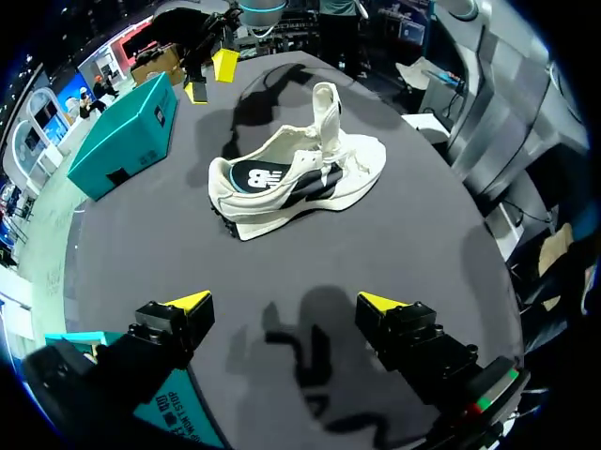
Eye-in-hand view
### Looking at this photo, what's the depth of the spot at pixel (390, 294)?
0.243 m

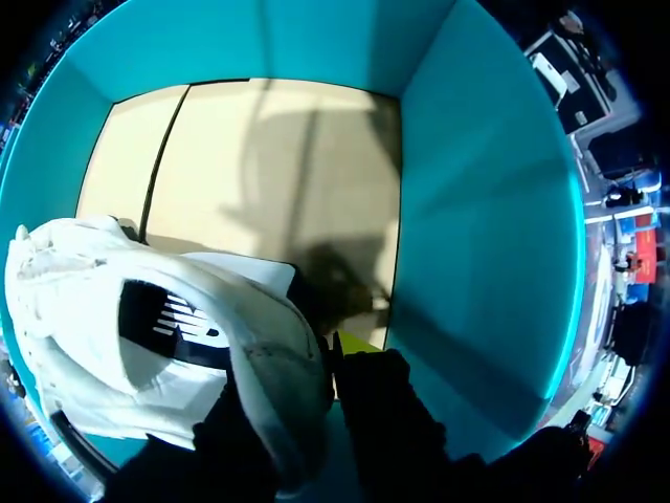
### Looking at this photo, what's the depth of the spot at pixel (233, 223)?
0.152 m

